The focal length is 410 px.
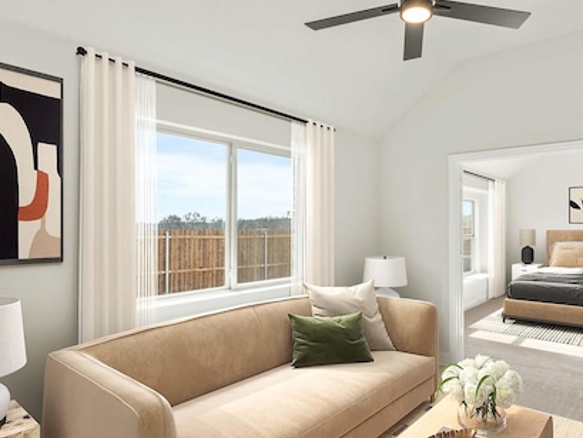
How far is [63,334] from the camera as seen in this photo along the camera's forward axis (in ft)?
7.80

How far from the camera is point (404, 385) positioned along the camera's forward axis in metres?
2.57

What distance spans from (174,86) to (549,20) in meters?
2.82

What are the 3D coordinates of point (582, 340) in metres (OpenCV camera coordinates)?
(3.44, 1.43, 4.33)

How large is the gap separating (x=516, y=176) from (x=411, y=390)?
6.20 meters

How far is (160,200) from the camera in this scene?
9.82ft

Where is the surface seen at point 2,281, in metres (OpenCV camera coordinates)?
(-1.37, 0.31, 2.21)

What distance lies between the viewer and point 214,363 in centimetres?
250

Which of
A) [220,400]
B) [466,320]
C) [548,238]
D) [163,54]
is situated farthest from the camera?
[548,238]

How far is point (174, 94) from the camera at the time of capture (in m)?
2.93

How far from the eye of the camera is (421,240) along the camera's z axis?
160 inches

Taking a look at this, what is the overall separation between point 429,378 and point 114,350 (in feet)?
6.82

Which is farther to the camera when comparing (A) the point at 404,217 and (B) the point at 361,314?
(A) the point at 404,217

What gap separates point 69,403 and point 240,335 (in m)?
1.00

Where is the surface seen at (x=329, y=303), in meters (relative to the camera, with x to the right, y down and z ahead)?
(0.31, 0.64, 3.09)

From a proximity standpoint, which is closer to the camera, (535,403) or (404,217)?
(535,403)

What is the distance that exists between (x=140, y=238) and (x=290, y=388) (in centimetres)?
128

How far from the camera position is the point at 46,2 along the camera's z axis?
7.34 ft

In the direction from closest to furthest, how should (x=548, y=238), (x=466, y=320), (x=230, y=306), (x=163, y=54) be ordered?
(x=163, y=54), (x=230, y=306), (x=466, y=320), (x=548, y=238)

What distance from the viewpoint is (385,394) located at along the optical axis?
7.90ft

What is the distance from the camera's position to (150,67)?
9.06ft

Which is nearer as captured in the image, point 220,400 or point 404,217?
point 220,400

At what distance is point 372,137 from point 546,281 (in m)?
3.25
